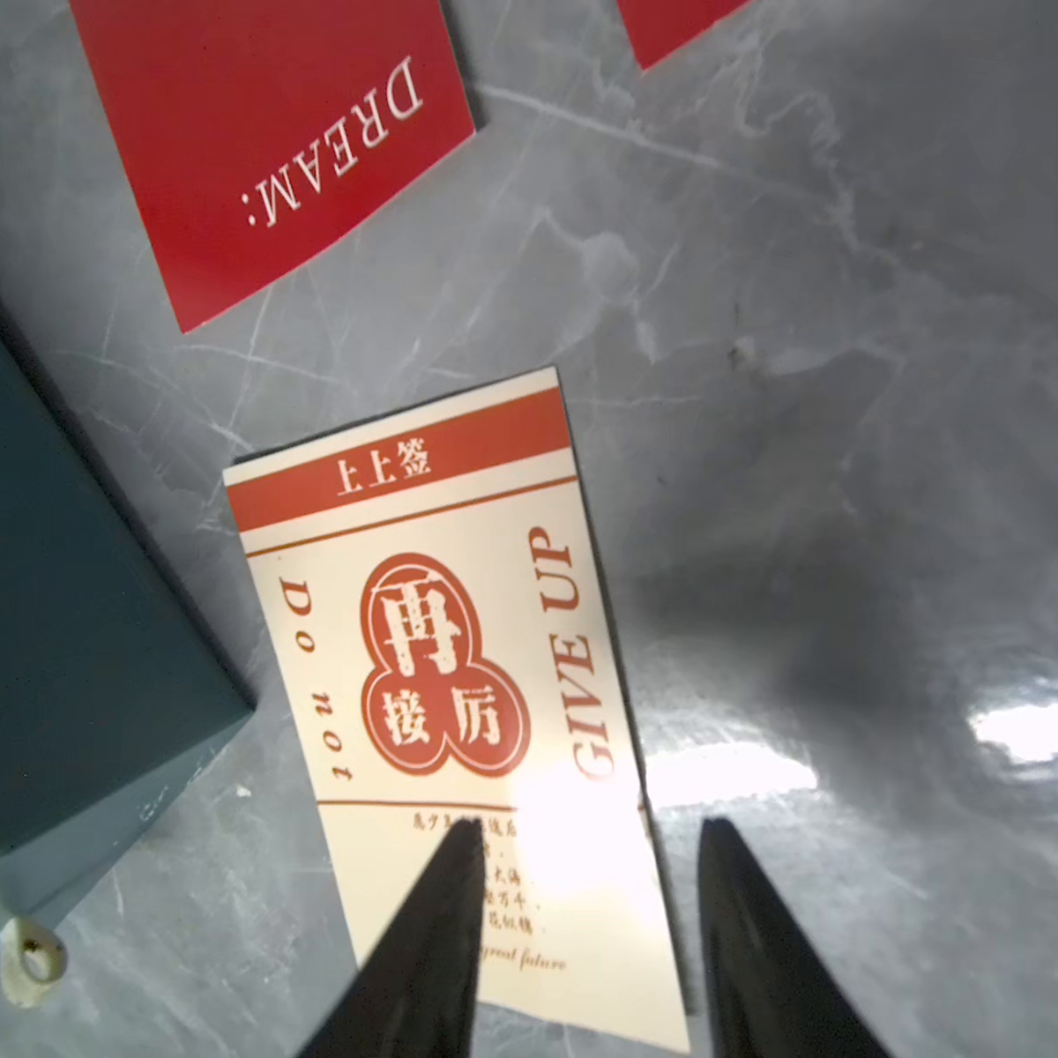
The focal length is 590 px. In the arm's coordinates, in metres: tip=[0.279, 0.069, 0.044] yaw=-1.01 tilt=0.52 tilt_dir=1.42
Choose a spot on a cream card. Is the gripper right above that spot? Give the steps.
Cream card: at (432, 659)
Where the gripper would land: (633, 749)
Error right in the picture ≈ -0.051 m
Error up in the picture ≈ 0.011 m
Picture right, in the arm's axes = (cos(yaw), sin(yaw)) = (cos(-1.01), sin(-1.01)) = (0.532, -0.847)
Picture up, in the arm's axes = (-sin(yaw), cos(yaw)) = (0.847, 0.532)
Move = error right × picture right + error up × picture up = -0.051 × (0.532, -0.847) + 0.011 × (0.847, 0.532) = (-0.018, 0.049) m
Goal = tip + move = (0.279, 0.069) + (-0.018, 0.049) = (0.261, 0.118) m
Distance to move = √((-0.018)² + 0.049²) = 0.052 m
Lined up (within 0.02 m)? 0.052 ≥ 0.02, so no
